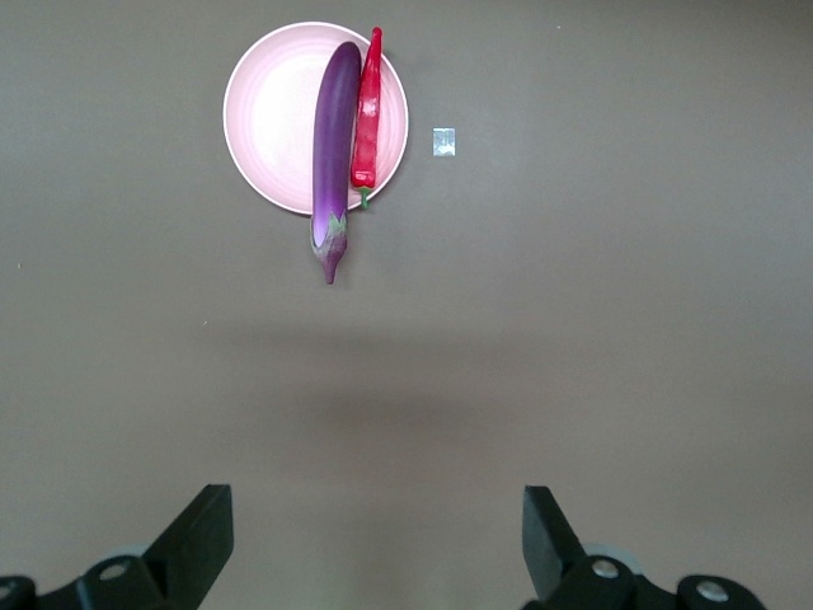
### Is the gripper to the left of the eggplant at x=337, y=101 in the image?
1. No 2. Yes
1

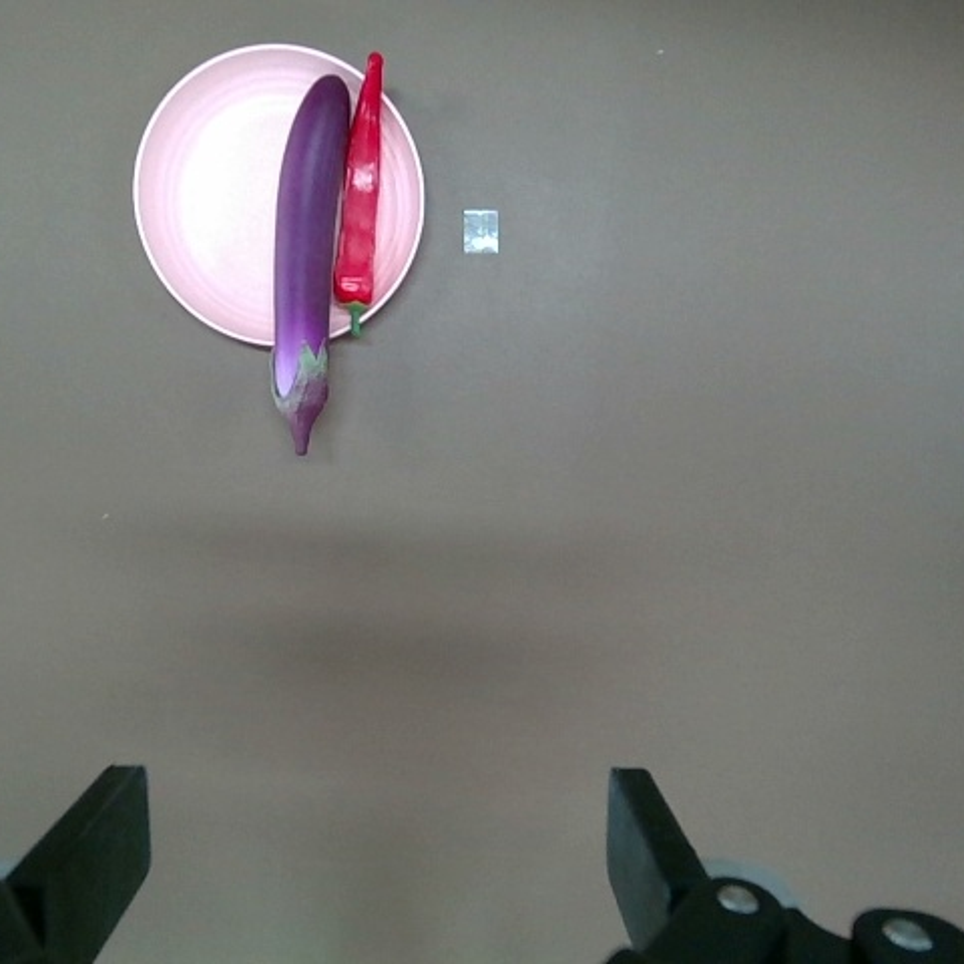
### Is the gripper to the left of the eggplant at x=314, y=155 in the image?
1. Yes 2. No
2

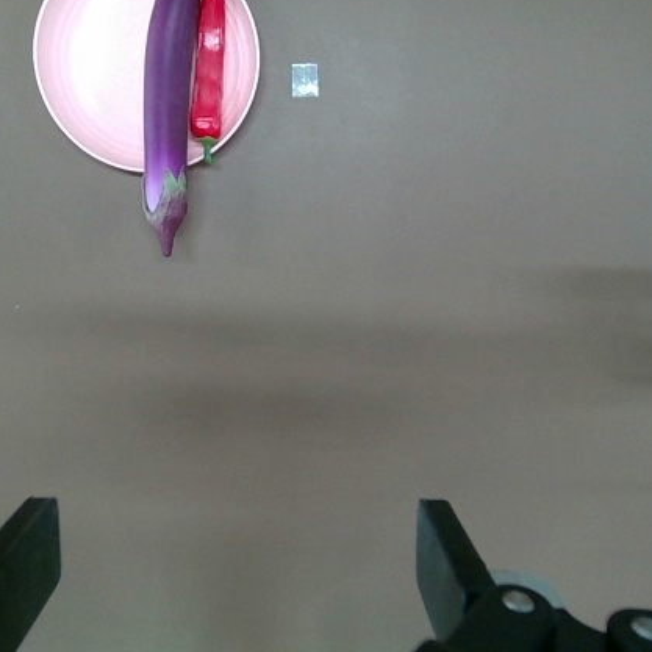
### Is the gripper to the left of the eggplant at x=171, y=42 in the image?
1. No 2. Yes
1

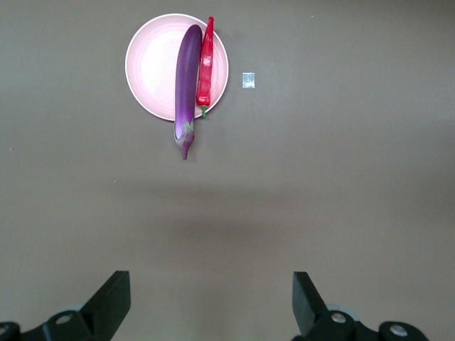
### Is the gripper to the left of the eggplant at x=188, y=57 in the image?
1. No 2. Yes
1

